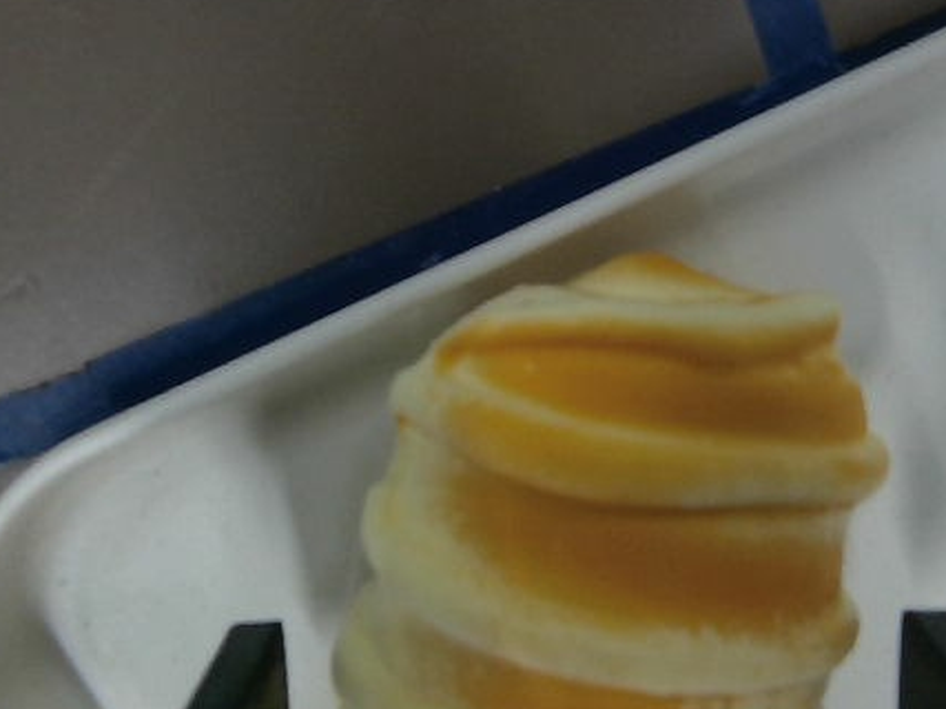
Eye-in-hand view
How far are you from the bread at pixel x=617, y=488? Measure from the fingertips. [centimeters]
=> Close to 6 cm.
